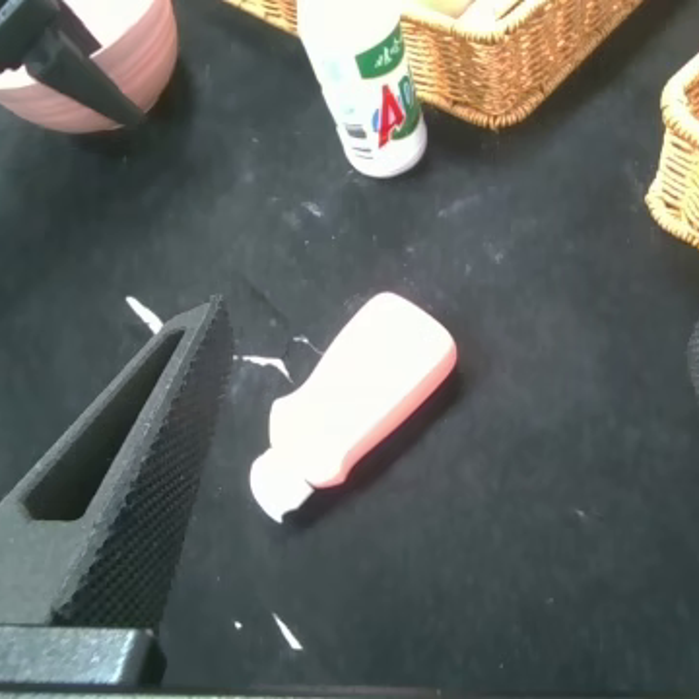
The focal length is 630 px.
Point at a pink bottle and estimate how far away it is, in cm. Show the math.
Position in the image: (389, 360)
Opposite edges: (258, 500), (428, 316)
Size in the image = sqrt((428 - 258)**2 + (500 - 316)**2) = 251 px
True size ~ 11.6 cm
Depth = focal length * true size / size in the image = 630 * 11.6 / 251 = 29.1 cm
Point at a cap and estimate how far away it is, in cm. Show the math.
Position in the image: (282, 488)
Opposite edges: (258, 456), (294, 507)
Size in the image = sqrt((294 - 258)**2 + (507 - 456)**2) = 62 px
True size ~ 2.9 cm
Depth = focal length * true size / size in the image = 630 * 2.9 / 62 = 29.5 cm
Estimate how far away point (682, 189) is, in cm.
30.3
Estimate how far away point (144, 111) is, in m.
0.453
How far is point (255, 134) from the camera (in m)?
0.430
